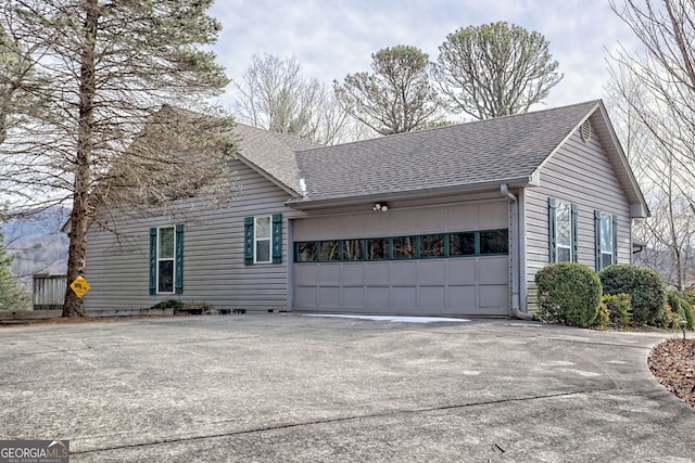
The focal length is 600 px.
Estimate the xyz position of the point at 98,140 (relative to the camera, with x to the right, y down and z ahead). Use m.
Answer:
(-4.69, -1.72, 11.33)

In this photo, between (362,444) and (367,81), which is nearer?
(362,444)

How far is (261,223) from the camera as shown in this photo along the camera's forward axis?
15.1 m

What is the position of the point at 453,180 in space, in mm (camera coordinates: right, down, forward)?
(2108, -1016, 11992)

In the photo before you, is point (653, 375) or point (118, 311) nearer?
point (653, 375)

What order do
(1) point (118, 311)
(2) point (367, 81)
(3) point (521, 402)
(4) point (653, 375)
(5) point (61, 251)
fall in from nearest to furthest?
(3) point (521, 402)
(4) point (653, 375)
(1) point (118, 311)
(5) point (61, 251)
(2) point (367, 81)

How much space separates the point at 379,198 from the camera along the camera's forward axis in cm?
1271

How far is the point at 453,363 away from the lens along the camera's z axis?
6.09 metres

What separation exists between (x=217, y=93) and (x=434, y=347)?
301 inches

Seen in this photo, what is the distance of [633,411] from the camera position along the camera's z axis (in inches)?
166

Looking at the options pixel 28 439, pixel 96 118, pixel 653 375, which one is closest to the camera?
pixel 28 439

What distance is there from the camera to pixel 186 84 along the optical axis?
11.9 metres

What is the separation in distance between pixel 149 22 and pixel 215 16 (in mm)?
1366

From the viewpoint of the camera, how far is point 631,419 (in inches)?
158

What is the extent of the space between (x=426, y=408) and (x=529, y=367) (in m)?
2.25

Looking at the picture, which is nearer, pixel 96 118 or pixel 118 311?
pixel 96 118

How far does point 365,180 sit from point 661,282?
6.49m

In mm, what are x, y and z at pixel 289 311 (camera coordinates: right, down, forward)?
(-1390, 1922, 14406)

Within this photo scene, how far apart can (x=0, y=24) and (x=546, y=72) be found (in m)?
20.7

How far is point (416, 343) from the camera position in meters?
7.70

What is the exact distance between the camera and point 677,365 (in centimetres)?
648

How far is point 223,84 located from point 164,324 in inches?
196

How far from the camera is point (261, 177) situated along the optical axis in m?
15.0
